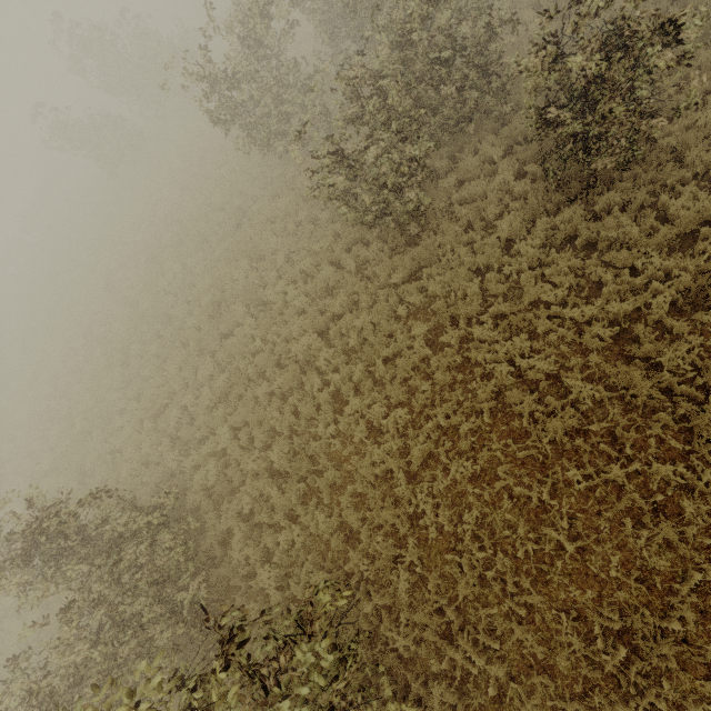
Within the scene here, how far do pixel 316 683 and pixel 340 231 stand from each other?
1143 cm

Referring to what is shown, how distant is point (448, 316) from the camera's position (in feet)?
28.4

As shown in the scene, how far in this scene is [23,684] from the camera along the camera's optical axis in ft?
18.4

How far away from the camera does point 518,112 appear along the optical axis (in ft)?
33.6

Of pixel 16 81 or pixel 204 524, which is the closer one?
pixel 204 524

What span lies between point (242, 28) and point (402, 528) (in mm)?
14862

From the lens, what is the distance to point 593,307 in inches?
279

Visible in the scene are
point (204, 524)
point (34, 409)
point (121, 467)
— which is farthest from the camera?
point (34, 409)

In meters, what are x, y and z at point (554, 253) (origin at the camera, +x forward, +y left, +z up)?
(8.09, -4.54, 2.31)

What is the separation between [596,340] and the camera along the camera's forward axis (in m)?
7.14

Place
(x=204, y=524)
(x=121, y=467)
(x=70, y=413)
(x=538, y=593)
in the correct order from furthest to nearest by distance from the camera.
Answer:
1. (x=70, y=413)
2. (x=121, y=467)
3. (x=204, y=524)
4. (x=538, y=593)

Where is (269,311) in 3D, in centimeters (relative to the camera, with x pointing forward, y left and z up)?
(1268, 307, 157)

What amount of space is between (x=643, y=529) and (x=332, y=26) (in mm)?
17396

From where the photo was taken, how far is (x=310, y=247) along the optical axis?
39.2 feet

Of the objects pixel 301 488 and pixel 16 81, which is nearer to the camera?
pixel 301 488

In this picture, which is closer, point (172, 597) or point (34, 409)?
point (172, 597)

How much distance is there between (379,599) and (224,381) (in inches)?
307

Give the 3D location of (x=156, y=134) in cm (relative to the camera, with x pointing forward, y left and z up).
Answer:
(2669, 1497, 1655)

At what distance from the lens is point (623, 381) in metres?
6.53

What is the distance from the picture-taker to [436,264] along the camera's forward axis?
958cm

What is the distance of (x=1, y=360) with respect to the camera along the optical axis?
23.6m
